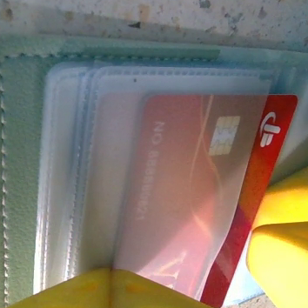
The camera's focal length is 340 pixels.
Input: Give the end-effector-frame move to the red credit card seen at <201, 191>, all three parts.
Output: 25 mm to the right, then 23 mm up, then 14 mm forward.
